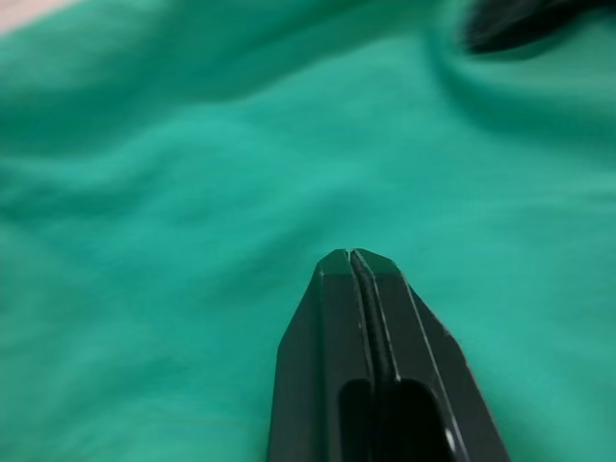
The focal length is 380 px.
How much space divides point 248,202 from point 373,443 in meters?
0.072

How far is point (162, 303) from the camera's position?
0.096 m

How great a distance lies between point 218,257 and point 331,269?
3.9cm

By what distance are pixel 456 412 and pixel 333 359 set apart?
0.019 m

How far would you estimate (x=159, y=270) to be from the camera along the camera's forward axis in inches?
4.02

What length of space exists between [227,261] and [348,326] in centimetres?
4.8

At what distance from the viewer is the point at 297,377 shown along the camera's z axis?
59 mm

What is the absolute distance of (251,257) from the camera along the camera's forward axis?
0.102 metres

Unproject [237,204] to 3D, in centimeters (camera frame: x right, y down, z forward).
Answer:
(-2.0, -0.7, 11.2)

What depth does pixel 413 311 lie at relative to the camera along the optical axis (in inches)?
2.66

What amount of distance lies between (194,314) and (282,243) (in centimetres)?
2.9

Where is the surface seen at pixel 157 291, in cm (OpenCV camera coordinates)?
(-3.9, 1.6, 9.9)

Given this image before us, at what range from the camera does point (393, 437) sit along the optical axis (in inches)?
2.37

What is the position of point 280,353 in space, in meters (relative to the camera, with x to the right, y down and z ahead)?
(-0.004, 0.021, 0.064)

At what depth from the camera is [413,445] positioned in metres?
0.058

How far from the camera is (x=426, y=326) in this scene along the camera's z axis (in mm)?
66

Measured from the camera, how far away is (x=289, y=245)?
4.08 inches

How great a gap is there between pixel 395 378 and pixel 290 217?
0.194ft
